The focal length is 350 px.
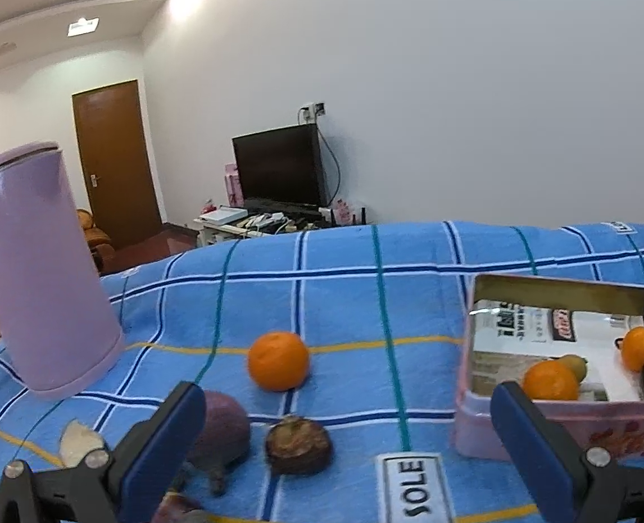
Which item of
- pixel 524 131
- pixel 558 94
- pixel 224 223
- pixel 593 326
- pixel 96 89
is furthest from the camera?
pixel 96 89

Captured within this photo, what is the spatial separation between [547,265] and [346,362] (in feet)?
0.729

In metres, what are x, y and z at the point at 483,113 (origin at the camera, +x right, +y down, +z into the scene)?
(0.609, -0.587, 1.137)

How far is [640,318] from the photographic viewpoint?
213 millimetres

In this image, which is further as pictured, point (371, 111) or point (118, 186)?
point (118, 186)

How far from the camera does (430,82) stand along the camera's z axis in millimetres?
1247

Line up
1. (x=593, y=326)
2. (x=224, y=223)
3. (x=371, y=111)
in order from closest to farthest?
(x=593, y=326) < (x=371, y=111) < (x=224, y=223)

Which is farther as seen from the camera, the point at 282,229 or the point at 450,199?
the point at 282,229

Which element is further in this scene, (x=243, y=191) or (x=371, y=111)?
(x=243, y=191)

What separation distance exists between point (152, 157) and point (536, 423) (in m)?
4.603

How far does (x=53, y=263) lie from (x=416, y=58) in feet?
4.839

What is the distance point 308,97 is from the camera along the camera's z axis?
1762 mm

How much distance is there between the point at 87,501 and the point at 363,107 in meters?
1.701

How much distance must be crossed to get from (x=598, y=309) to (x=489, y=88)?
3.833ft

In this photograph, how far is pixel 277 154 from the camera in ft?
6.140

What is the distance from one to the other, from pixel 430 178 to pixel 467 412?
139.0cm

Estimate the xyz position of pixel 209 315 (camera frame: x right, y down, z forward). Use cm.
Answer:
(-11.1, 5.1, 32.3)

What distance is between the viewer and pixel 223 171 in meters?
2.658

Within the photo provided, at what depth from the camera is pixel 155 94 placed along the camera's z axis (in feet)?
10.845

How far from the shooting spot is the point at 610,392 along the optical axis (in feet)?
0.543

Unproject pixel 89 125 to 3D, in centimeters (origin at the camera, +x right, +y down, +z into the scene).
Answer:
(-283.1, -168.9, 323.6)

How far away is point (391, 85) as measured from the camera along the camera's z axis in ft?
4.533

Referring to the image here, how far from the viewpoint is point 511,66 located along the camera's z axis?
983mm
